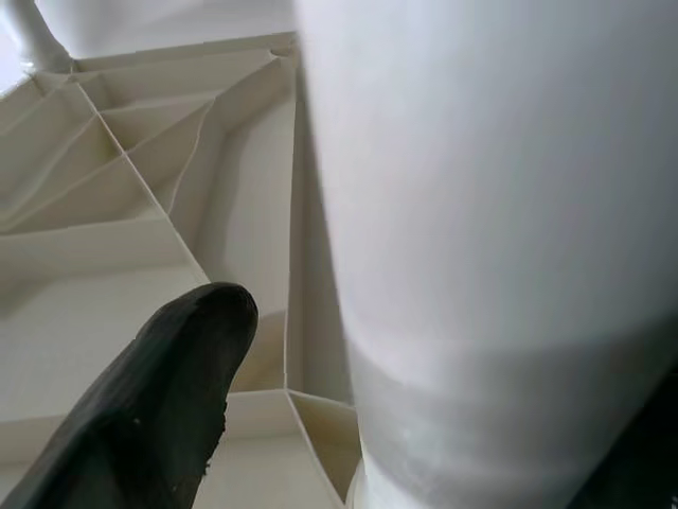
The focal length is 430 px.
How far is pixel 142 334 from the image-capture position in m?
0.07

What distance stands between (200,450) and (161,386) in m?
0.02

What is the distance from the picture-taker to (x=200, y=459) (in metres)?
0.07

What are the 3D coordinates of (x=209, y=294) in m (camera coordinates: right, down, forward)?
(-0.025, 0.009, 0.084)

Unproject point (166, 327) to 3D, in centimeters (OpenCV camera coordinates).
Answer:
(-2.9, 1.3, 7.2)

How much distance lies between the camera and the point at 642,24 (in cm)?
10.1

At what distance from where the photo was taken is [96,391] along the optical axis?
0.06 metres

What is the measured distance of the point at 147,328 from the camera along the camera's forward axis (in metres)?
0.08

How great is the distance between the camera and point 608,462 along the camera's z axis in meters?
0.06

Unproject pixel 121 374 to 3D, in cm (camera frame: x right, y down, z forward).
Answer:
(-3.2, 1.8, 6.2)

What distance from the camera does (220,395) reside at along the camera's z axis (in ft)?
0.27

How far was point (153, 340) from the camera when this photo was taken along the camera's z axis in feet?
0.23

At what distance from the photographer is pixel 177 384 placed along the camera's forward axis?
0.211ft
